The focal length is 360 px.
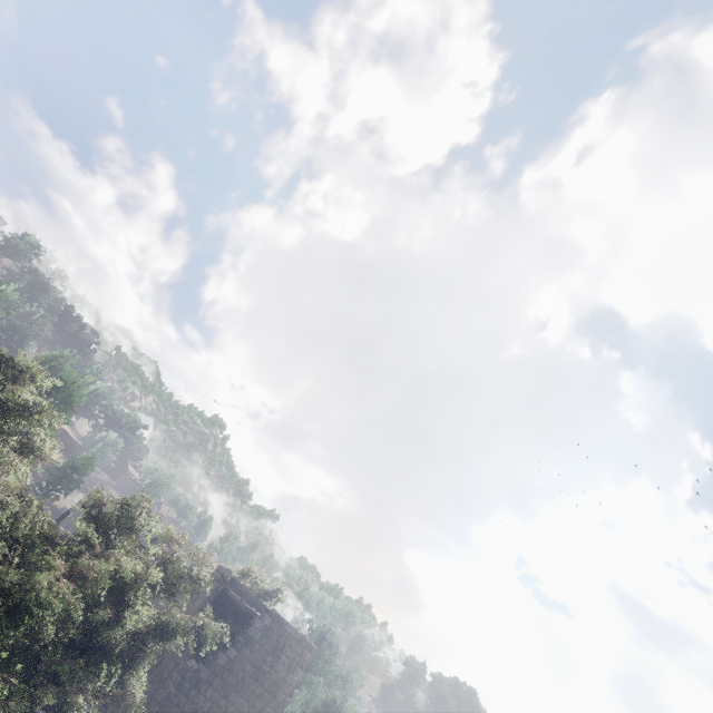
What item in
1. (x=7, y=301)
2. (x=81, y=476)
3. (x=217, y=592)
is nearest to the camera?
(x=217, y=592)

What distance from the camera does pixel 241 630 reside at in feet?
73.9

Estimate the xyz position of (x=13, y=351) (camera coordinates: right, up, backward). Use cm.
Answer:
(-4676, 68, -4866)

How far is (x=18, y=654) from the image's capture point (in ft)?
28.1

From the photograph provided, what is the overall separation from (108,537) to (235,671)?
11.8 metres

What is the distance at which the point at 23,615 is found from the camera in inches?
299

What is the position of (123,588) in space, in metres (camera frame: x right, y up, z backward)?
(-7.25, -7.22, -11.08)

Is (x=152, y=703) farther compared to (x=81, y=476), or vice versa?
(x=81, y=476)

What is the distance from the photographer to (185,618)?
1277 cm

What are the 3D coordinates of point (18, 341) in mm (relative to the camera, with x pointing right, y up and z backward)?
(-46414, 2065, -48938)

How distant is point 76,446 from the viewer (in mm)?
43219

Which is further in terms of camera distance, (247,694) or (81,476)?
(81,476)

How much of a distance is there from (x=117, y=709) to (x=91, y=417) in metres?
71.8

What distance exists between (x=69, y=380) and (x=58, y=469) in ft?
35.1

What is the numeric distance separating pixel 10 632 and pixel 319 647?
1719 inches

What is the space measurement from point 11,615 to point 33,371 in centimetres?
1050

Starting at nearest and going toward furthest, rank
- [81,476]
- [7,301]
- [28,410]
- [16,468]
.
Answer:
[16,468]
[28,410]
[81,476]
[7,301]

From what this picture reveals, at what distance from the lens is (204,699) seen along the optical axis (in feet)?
57.5

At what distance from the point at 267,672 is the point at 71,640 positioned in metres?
12.7

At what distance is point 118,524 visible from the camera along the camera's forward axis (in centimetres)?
1231

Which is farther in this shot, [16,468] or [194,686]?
[194,686]

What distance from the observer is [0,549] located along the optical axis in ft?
26.8

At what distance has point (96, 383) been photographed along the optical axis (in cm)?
7400
